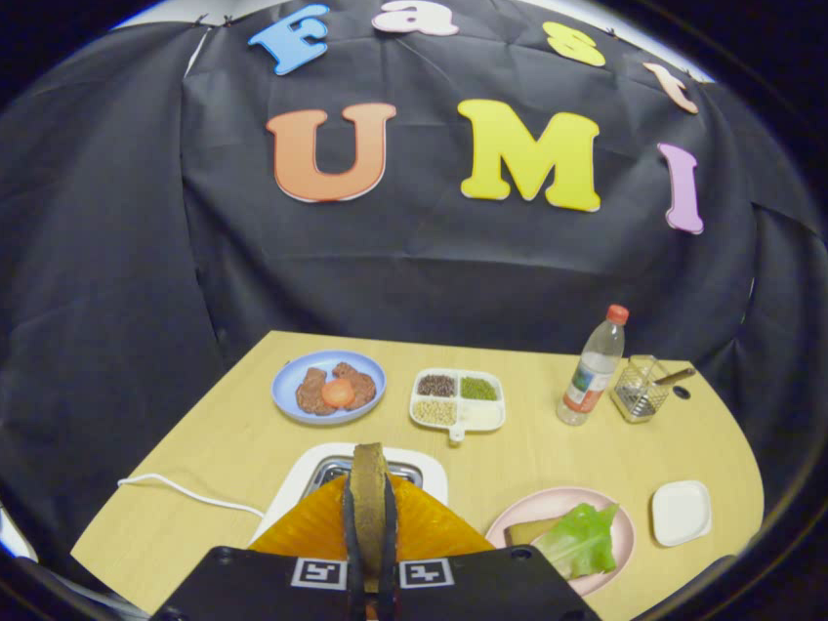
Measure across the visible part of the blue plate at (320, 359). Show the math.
Physical size ≈ 20.6 cm
Edges: (271, 387), (386, 387)
Size in pixels = 386 - 271 = 115 px
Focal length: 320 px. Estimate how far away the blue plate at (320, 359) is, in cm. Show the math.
Distance from the camera = focal length · physical size / size in pixels = 320 · 20.6 / 115 = 57.3 cm
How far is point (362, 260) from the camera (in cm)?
73.6
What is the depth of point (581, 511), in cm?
26.6
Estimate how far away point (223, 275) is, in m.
0.753
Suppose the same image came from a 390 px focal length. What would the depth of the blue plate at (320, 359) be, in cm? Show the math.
Distance from the camera = focal length · physical size / size in pixels = 390 · 20.6 / 115 = 69.9 cm
